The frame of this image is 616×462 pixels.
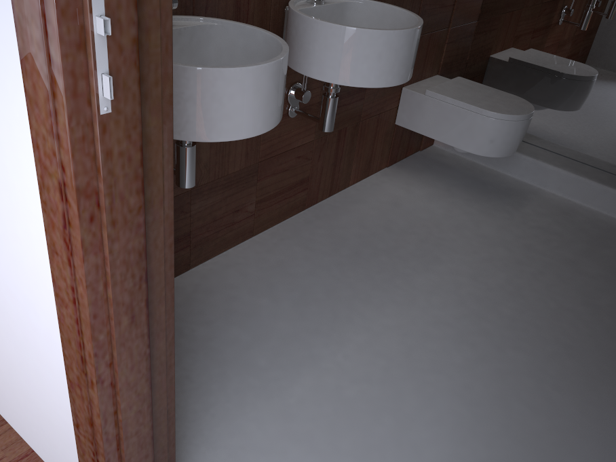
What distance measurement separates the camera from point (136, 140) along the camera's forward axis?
0.75 meters

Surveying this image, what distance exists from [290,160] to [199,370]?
0.91 metres

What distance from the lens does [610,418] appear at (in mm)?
1726

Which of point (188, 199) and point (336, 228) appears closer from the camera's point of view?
point (188, 199)

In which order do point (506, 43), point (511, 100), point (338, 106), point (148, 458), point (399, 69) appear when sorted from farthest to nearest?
point (506, 43)
point (511, 100)
point (338, 106)
point (399, 69)
point (148, 458)

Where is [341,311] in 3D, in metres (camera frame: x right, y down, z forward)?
(0.11, 0.27, 2.00)

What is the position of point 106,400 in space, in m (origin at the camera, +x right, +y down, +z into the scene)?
(-0.31, 0.26, 0.93)

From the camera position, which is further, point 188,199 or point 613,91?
point 613,91

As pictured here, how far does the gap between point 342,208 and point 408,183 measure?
446 millimetres

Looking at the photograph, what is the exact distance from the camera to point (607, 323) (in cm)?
210

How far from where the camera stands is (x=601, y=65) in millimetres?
2755

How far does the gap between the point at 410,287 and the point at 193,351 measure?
0.82 meters

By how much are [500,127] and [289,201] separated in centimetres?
95

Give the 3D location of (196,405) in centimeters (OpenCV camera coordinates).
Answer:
(-30, 46, 159)

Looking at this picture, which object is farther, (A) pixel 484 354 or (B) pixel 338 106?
(B) pixel 338 106

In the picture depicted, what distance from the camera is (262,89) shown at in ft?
4.38

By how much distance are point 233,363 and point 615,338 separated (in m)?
1.30

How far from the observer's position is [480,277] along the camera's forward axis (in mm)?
2256

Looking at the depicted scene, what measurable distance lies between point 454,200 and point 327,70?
4.00 ft

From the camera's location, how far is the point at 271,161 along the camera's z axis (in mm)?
2189

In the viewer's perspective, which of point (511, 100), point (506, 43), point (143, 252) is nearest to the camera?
point (143, 252)

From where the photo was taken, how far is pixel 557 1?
9.11 feet

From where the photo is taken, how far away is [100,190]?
744mm
